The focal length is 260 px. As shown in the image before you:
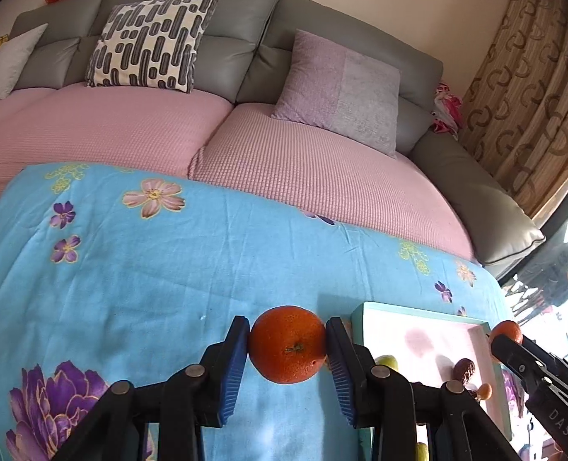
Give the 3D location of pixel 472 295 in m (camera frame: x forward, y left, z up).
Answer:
(0.404, -0.386, -0.122)

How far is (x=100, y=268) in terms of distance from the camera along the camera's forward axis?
0.217 m

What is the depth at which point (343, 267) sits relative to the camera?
0.338 metres

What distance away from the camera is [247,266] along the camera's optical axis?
28.8 centimetres

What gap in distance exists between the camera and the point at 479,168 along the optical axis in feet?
2.371

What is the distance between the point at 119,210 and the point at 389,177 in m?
0.585

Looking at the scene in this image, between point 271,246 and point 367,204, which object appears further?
point 367,204

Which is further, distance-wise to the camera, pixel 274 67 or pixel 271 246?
pixel 274 67

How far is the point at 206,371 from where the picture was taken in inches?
2.75

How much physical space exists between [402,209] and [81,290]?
1.900 feet

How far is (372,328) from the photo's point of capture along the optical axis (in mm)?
278

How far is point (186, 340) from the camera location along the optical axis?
206 mm

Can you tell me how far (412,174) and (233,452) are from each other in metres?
0.789

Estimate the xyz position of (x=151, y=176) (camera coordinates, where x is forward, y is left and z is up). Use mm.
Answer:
(337, 196, 84)

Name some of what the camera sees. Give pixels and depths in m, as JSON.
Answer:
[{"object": "blue floral cloth", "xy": [135, 278], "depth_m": 0.227}, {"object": "orange", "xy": [286, 344], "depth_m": 0.098}]

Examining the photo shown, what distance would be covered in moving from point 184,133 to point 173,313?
0.415 metres

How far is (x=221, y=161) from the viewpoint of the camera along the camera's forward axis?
45.3 cm

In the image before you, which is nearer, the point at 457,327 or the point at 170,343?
the point at 170,343
